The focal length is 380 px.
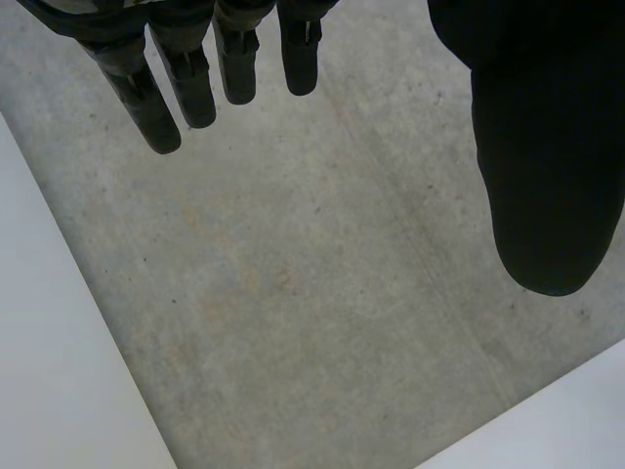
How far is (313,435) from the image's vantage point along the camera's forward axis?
68.2 cm

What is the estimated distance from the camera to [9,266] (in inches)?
20.46

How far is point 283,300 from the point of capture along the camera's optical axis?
0.700m

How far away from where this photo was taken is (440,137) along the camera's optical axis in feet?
2.432

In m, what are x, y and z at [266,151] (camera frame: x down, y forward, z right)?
(-0.162, 0.724, -0.089)

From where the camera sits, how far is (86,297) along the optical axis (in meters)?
0.660

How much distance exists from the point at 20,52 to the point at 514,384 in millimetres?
1116

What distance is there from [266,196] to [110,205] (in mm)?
285

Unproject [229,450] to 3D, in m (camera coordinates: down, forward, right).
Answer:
(0.377, 0.672, -0.149)

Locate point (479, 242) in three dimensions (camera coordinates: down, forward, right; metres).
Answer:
(0.010, 0.724, 0.314)

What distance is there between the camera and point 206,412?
26.63 inches

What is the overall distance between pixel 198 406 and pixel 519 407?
0.574 meters

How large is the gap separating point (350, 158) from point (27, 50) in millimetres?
645

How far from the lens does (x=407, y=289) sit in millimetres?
712

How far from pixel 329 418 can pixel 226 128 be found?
568mm

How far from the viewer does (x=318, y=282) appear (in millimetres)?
706

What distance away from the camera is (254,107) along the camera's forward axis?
731 mm

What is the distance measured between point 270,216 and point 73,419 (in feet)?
1.384
